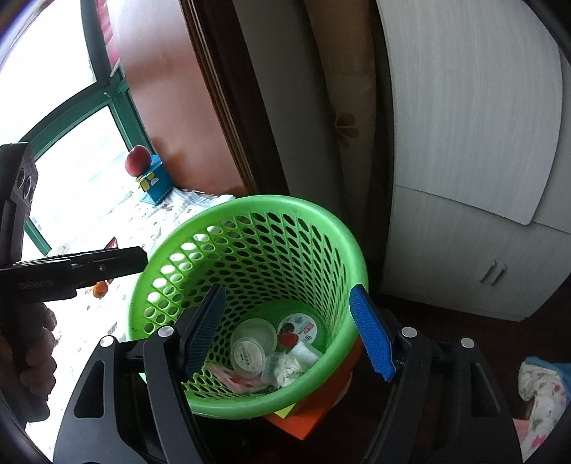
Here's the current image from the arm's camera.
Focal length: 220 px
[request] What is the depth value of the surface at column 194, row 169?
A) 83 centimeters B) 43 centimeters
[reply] B) 43 centimeters
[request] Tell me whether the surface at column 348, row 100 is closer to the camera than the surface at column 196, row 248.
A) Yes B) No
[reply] B) No
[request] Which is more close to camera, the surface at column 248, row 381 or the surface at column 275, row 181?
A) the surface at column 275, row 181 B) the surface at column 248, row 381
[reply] B) the surface at column 248, row 381
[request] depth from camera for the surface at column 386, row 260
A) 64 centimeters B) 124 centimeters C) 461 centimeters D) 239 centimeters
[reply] A) 64 centimeters
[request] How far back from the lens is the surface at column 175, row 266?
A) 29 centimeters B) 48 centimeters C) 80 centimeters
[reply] A) 29 centimeters
